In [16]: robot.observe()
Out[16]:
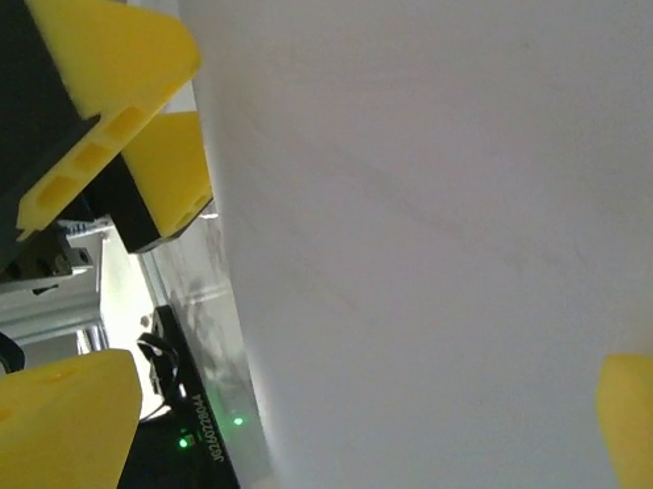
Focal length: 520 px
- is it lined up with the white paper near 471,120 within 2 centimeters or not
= No.
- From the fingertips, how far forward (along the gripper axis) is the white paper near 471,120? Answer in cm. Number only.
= 4.7
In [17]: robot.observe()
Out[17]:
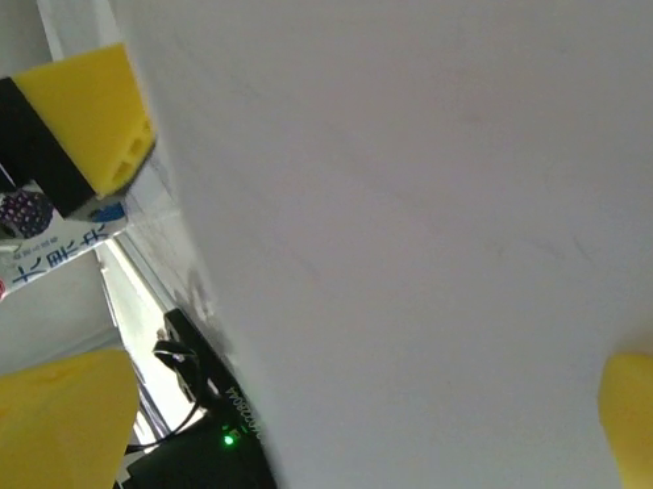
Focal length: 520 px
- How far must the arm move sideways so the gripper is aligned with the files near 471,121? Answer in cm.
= 1.9 to the right
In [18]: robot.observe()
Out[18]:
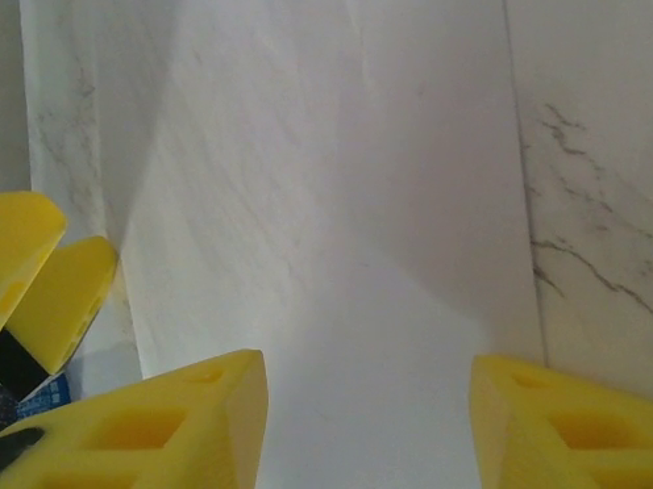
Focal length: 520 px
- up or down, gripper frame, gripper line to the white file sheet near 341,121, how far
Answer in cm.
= 3.5 up
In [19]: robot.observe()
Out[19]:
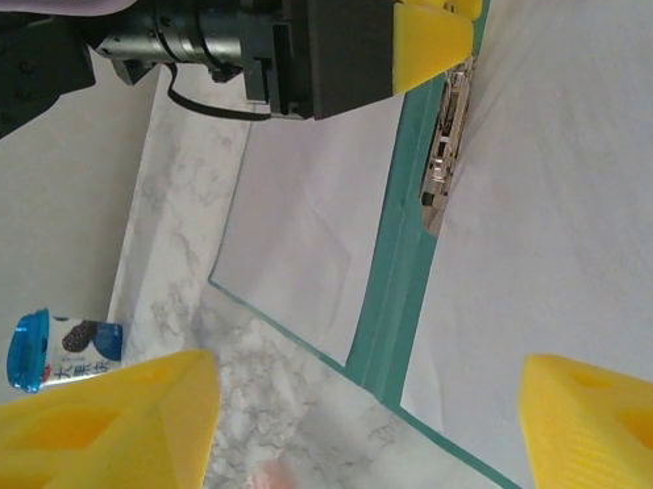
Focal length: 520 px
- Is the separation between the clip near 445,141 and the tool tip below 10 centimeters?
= No.
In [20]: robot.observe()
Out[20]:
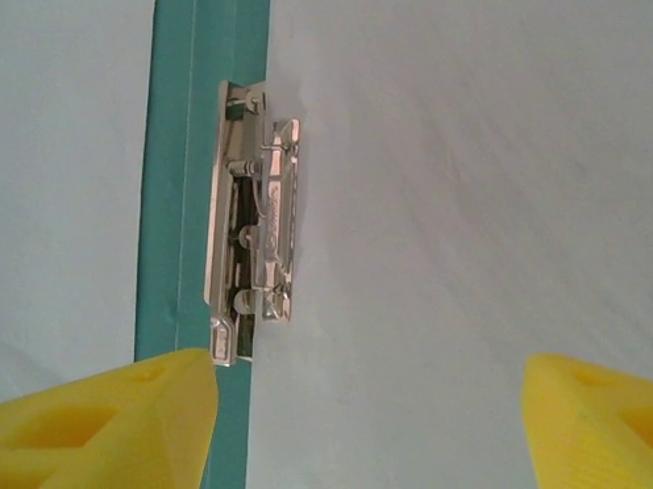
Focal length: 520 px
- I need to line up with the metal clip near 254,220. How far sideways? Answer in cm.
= 4.1 to the left
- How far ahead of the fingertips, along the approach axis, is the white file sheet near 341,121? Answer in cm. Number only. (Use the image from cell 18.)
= 3.9
